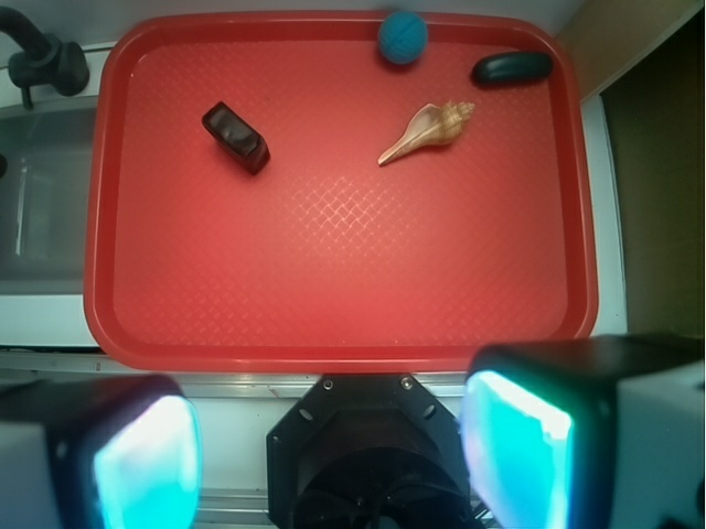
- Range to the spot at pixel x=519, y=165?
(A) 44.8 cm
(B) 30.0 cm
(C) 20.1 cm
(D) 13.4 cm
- B
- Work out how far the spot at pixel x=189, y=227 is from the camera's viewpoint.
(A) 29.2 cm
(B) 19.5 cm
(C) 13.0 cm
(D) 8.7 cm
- A
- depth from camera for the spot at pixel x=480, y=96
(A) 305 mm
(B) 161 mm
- A
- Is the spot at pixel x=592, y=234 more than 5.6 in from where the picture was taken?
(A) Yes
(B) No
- A
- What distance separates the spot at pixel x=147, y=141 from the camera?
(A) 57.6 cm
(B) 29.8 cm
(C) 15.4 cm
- B
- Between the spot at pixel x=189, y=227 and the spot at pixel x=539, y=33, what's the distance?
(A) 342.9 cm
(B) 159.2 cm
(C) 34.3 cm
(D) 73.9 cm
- C
